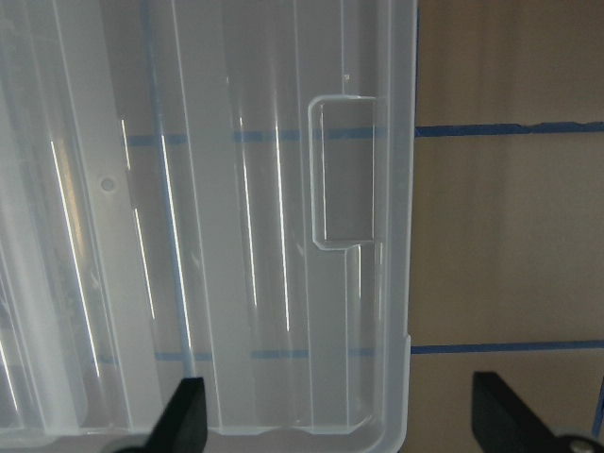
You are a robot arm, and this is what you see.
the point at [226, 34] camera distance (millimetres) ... 392
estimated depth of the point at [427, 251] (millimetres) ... 454
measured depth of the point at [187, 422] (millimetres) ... 123
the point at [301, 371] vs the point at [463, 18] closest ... point at [463, 18]
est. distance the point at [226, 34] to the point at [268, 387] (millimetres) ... 375
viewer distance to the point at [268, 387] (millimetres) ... 504
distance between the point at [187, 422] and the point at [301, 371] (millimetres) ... 392
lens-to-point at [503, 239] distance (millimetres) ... 451
